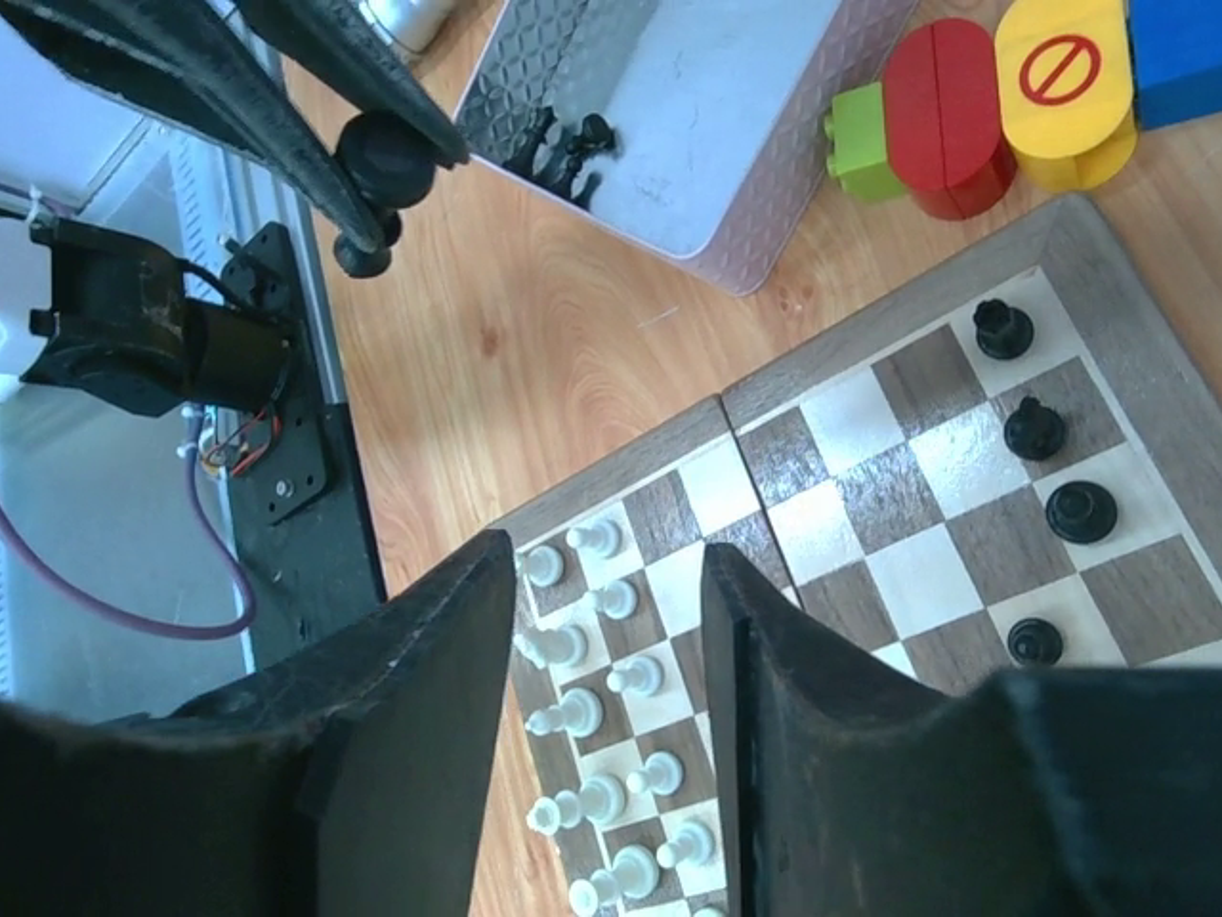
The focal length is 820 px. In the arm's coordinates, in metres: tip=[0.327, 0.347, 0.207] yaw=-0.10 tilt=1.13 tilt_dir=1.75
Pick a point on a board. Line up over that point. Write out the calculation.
Board: at (844, 469)
Going straight down, the gripper lands at: (862, 575)
Gap right in the image ≈ -0.005 m
Gap up in the image ≈ 0.038 m
Image right, in the arm's axes = (cos(yaw), sin(yaw)) = (cos(-0.10), sin(-0.10)) = (0.995, -0.100)
Image up, in the arm's axes = (-sin(yaw), cos(yaw)) = (0.100, 0.995)
Move = gap right × image right + gap up × image up = -0.005 × (0.995, -0.100) + 0.038 × (0.100, 0.995) = (-0.001, 0.038) m
Target = tip + move = (0.327, 0.347) + (-0.001, 0.038) = (0.326, 0.385) m
Distance to move = √((-0.001)² + 0.038²) = 0.038 m
Already lined up (within 0.02 m)? 0.038 ≥ 0.02, so no
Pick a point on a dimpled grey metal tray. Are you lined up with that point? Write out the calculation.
Dimpled grey metal tray: at (709, 75)
Going straight down, the gripper lands at: (862, 575)
Gap right in the image ≈ -0.064 m
Gap up in the image ≈ 0.229 m
Image right, in the arm's axes = (cos(yaw), sin(yaw)) = (cos(-0.10), sin(-0.10)) = (0.995, -0.100)
Image up, in the arm's axes = (-sin(yaw), cos(yaw)) = (0.100, 0.995)
Move = gap right × image right + gap up × image up = -0.064 × (0.995, -0.100) + 0.229 × (0.100, 0.995) = (-0.041, 0.234) m
Target = tip + move = (0.327, 0.347) + (-0.041, 0.234) = (0.286, 0.581) m
Distance to move = √((-0.041)² + 0.234²) = 0.238 m
Lined up (within 0.02 m)? 0.238 ≥ 0.02, so no
